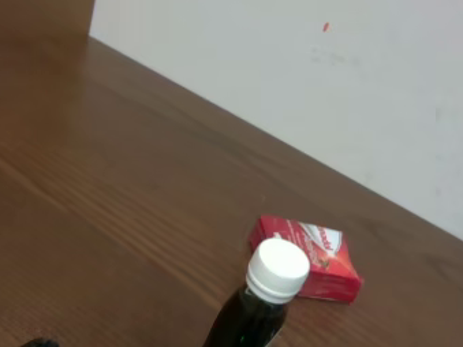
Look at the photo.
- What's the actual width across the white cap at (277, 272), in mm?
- 29mm wide.
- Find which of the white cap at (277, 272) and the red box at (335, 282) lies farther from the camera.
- It's the red box.
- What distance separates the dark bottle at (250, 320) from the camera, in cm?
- I'd estimate 22.9cm.
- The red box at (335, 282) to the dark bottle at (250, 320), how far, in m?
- approx 0.162m
